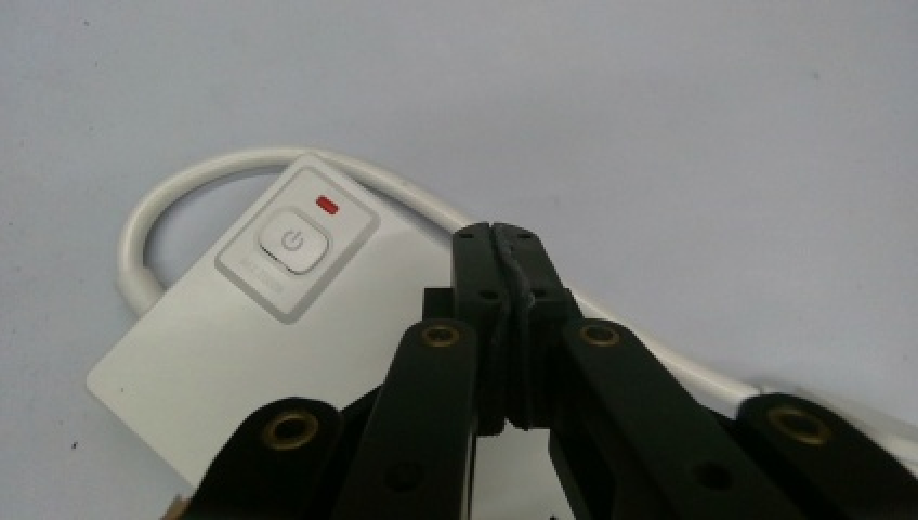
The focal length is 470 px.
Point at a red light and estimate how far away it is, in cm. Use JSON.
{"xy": [323, 200], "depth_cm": 13.2}
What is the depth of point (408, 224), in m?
0.13
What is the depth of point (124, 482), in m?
0.13
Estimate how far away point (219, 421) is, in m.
0.11
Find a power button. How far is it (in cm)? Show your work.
Location: (295, 243)
Edge pixels: (269, 223), (319, 261)
Apparent size = √((319 - 269)² + (261 - 223)²) = 63 px
Actual size ≈ 1.8 cm
Depth = focal length · actual size / apparent size = 470 · 1.8 / 63 = 13.4 cm
